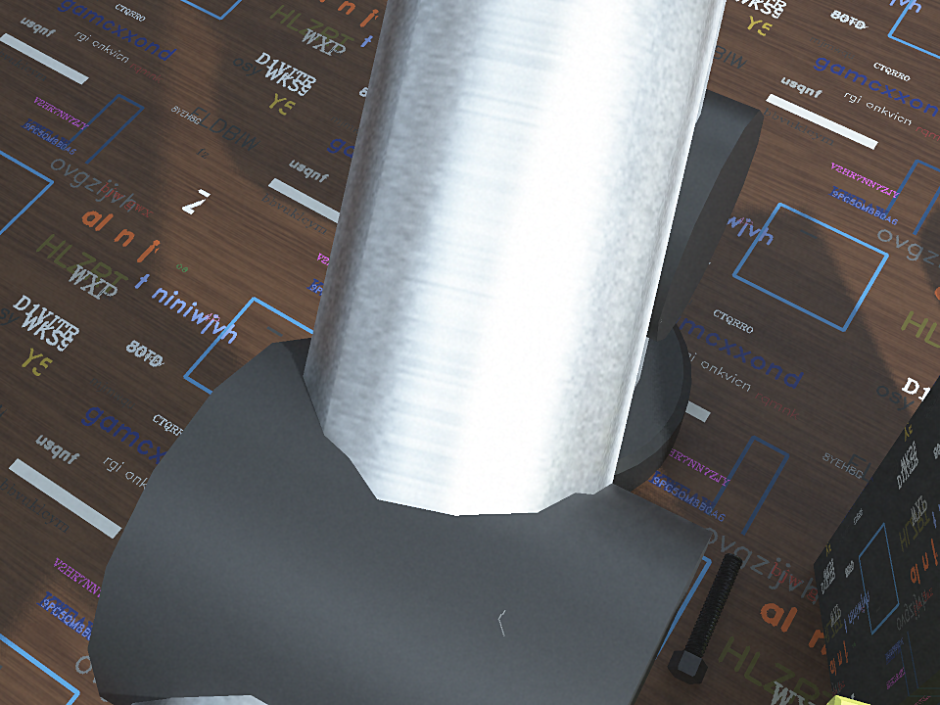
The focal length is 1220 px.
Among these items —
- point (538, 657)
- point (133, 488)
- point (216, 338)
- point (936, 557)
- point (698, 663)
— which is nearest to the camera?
point (538, 657)

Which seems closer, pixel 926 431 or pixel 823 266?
pixel 926 431

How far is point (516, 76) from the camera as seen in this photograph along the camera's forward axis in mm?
204

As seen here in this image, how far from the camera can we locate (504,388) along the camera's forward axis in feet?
0.673

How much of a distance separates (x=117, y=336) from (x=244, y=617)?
1.274 feet

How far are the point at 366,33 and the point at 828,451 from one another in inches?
12.96

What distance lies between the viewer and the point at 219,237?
594 millimetres

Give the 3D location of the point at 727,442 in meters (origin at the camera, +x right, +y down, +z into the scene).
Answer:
(0.113, 0.039, 0.536)

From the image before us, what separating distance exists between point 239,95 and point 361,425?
46.6 centimetres

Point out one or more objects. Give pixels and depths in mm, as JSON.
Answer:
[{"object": "bolt", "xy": [693, 651], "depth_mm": 480}]

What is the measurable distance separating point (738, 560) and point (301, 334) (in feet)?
0.723

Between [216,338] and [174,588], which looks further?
[216,338]

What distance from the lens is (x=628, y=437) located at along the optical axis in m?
0.499

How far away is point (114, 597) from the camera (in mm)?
210

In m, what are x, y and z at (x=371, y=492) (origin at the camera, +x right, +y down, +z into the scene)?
(-0.017, 0.024, 0.207)

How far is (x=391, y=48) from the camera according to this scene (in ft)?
0.718

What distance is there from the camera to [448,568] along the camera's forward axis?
20.0 cm

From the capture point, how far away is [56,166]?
2.023ft
